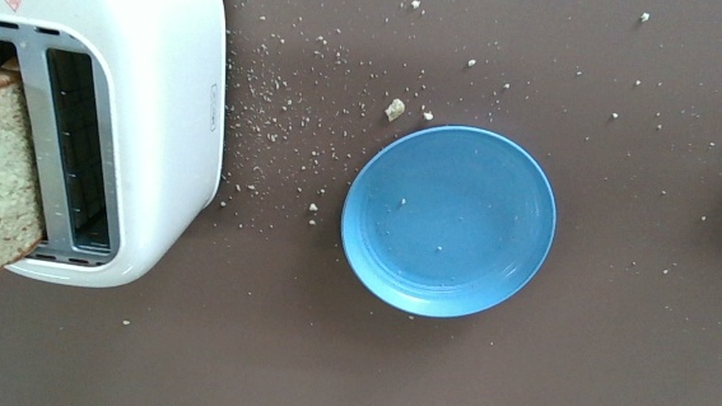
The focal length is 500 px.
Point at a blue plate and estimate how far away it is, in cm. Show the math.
Location: (450, 214)
Opposite edges: (376, 294), (521, 149)
Size in pixels = √((521 − 376)² + (294 − 149)²) = 205 px
Actual size ≈ 19.5 cm
Depth = focal length × actual size / size in pixels = 500 × 19.5 / 205 = 47.6 cm
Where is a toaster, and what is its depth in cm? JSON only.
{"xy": [107, 10], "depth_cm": 25.7}
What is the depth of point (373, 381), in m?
0.580
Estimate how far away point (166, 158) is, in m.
0.318
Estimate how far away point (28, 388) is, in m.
0.605
